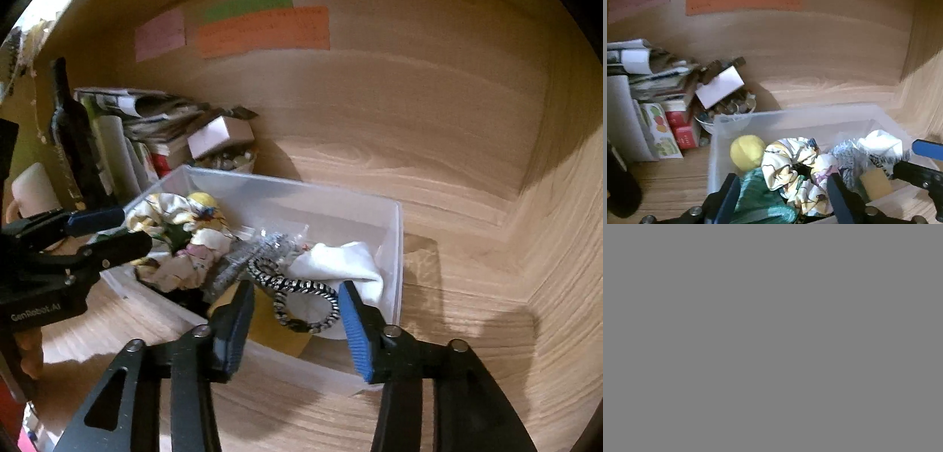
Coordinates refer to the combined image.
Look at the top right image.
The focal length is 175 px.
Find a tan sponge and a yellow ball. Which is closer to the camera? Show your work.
Tan sponge: at (875, 183), depth ≈ 15.5 cm
Yellow ball: at (747, 152), depth ≈ 21.5 cm
Compare the depths: 15.5 < 21.5
Answer: tan sponge
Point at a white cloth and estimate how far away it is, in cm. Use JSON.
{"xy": [881, 143], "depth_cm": 20.5}
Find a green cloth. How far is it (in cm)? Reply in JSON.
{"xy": [755, 199], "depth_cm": 12.2}
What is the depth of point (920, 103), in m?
0.350
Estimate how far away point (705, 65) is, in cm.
28.0
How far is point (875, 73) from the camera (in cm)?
38.3
